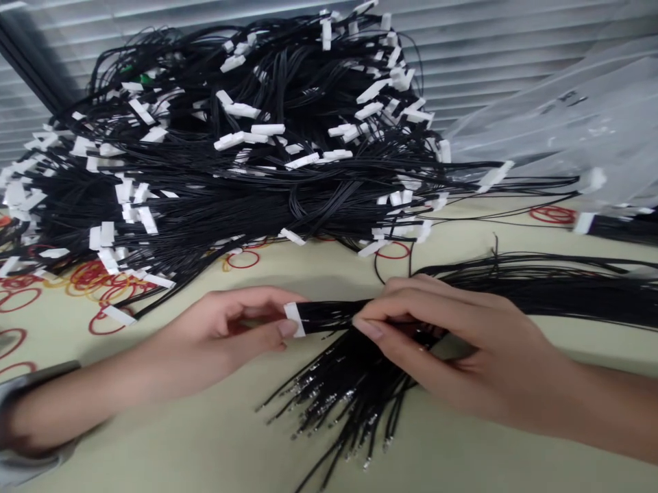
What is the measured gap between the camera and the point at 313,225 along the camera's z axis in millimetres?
238

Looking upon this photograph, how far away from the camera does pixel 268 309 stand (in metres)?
0.162

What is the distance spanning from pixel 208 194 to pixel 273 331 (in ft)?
0.619

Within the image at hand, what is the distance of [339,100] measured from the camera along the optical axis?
0.240 meters

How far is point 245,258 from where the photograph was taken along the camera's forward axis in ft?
0.765

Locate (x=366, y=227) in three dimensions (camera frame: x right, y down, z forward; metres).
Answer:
(0.036, -0.027, 0.252)

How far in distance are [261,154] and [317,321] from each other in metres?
0.207

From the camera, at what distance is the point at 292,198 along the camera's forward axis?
0.233 m

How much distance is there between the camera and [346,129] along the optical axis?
23.6 centimetres

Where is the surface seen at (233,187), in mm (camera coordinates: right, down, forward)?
(-106, -87, 220)

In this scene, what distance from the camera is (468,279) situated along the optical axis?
0.766 feet

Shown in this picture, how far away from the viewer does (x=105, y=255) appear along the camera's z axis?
0.150 metres

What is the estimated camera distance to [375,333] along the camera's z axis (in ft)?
0.426

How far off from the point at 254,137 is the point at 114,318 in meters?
0.257

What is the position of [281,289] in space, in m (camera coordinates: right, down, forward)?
(-0.035, 0.041, 0.148)
